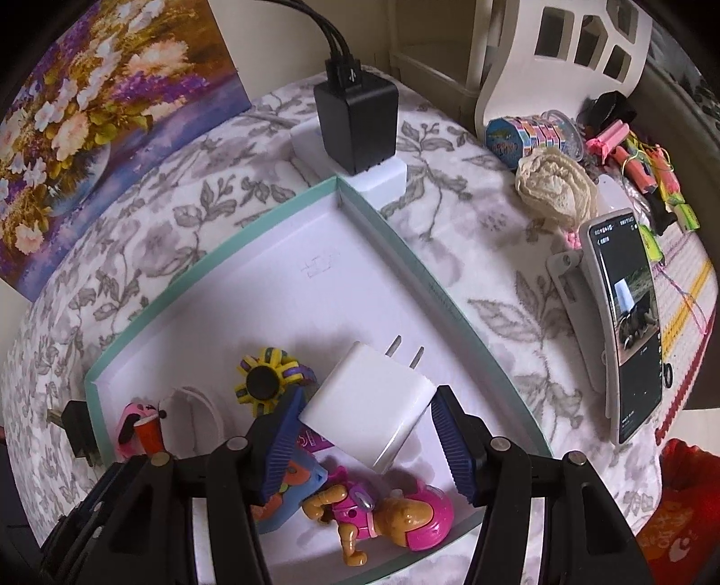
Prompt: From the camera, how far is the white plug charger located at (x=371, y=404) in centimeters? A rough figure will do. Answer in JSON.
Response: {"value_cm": 10}

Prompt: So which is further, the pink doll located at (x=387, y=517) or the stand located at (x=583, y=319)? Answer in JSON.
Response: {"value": "stand"}

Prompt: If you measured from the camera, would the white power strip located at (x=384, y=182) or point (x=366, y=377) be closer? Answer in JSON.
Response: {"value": "point (x=366, y=377)"}

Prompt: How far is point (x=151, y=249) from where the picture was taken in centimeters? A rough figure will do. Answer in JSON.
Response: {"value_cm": 22}

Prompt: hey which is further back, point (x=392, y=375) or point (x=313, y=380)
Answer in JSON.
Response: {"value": "point (x=313, y=380)"}

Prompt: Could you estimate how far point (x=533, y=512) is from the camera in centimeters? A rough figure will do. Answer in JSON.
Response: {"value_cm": 13}

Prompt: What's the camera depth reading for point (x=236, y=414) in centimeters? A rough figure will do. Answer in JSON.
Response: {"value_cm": 16}

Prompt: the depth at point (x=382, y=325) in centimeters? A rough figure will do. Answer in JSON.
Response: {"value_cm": 18}

